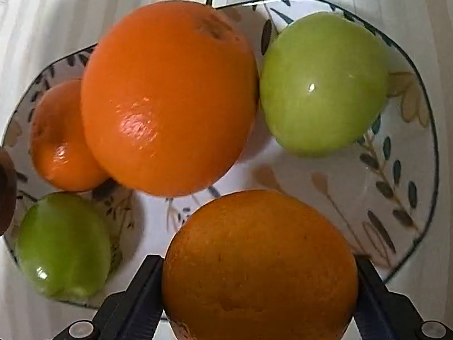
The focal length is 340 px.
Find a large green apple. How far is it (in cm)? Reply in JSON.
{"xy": [322, 82], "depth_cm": 11.6}
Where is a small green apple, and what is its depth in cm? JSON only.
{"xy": [65, 243], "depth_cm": 14.8}
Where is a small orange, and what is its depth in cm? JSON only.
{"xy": [62, 138], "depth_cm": 15.1}
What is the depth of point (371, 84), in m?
0.117
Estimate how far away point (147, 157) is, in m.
0.120
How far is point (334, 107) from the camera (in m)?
0.119
